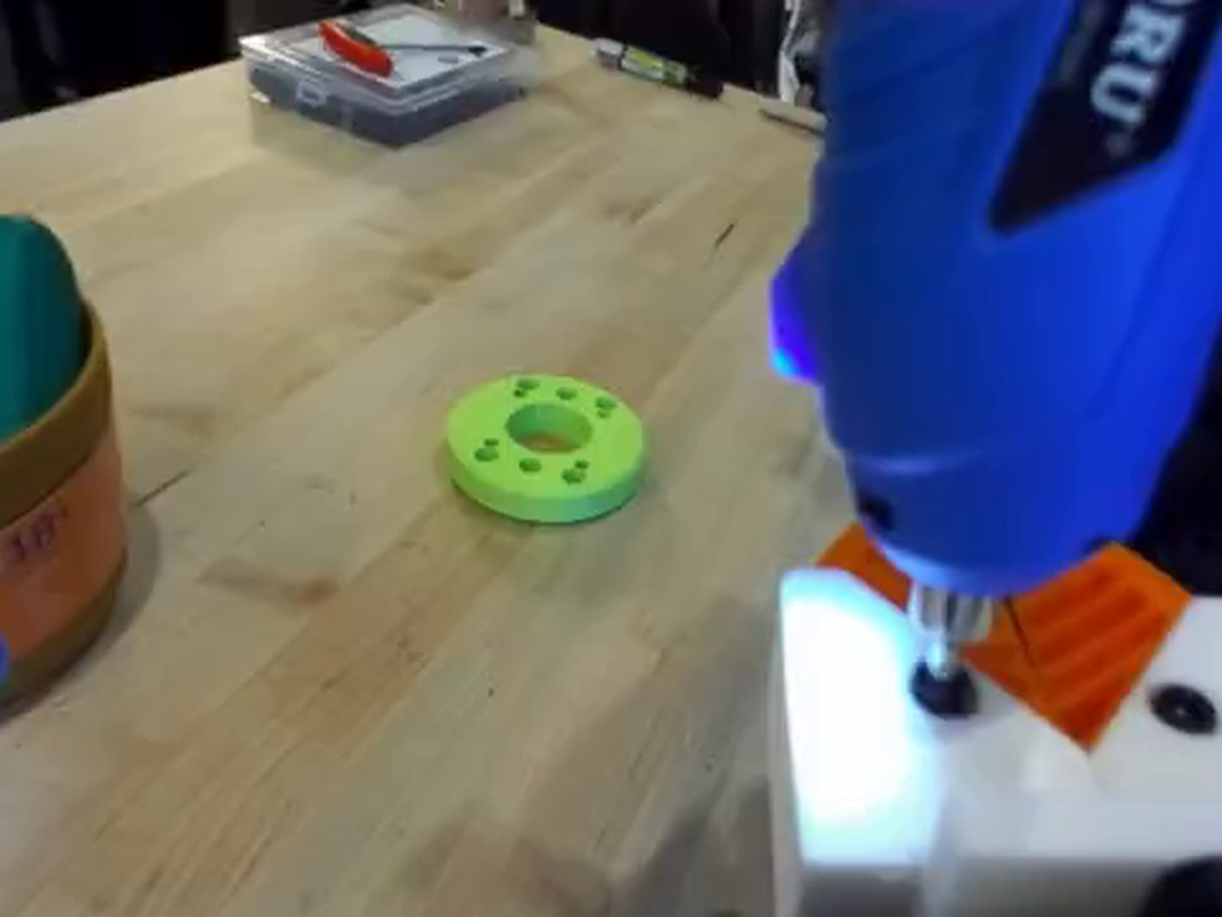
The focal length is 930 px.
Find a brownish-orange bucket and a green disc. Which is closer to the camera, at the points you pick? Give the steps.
Brownish-orange bucket: pixel (26, 523), depth ~ 25.2 cm
Green disc: pixel (548, 441), depth ~ 43.1 cm
Comparison: 25.2 < 43.1
Closer to the camera: brownish-orange bucket
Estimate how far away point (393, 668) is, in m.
0.327
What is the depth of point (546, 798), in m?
0.301
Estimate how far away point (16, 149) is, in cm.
55.5
